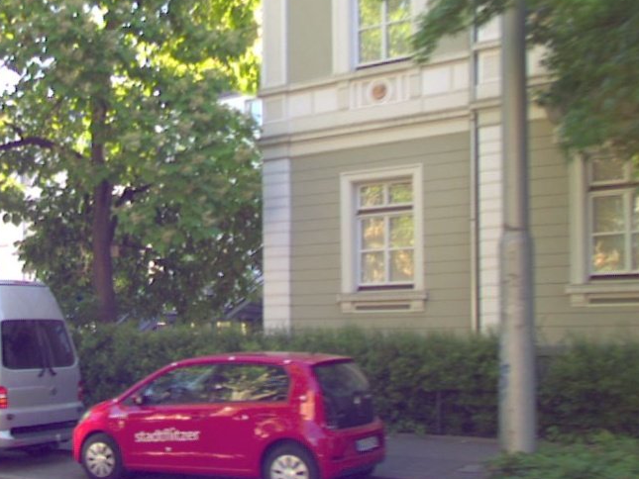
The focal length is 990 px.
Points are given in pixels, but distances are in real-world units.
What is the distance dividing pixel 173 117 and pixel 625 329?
7.31 metres

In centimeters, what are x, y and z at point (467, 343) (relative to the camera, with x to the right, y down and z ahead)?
(197, 143, 1460)

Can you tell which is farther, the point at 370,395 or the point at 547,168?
the point at 547,168

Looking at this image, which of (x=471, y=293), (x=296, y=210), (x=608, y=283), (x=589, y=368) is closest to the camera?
(x=589, y=368)

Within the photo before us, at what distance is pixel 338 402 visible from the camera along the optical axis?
1032 cm

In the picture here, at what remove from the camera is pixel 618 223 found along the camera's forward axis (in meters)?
15.6

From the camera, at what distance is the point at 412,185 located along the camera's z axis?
56.4 feet

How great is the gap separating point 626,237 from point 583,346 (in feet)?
7.63

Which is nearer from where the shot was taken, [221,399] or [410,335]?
[221,399]

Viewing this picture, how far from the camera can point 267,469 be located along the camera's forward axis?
401 inches

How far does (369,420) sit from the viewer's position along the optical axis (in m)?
10.7

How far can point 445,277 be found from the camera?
1648 cm

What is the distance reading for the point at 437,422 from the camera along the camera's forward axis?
15093 mm

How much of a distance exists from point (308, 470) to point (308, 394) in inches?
29.2

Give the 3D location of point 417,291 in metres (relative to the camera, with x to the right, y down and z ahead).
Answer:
(1.48, 0.81, 16.54)

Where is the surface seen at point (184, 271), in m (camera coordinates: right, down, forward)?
(-3.26, 0.75, 24.21)

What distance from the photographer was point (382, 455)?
420 inches

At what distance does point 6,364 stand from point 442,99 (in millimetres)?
8309

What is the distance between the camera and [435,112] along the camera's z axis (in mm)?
16668

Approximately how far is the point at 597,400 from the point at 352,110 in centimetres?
617

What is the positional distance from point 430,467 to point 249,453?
8.27 feet

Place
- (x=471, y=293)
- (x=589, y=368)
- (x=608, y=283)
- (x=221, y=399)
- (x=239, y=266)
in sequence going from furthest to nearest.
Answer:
(x=239, y=266), (x=471, y=293), (x=608, y=283), (x=589, y=368), (x=221, y=399)

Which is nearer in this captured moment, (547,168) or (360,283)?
(547,168)
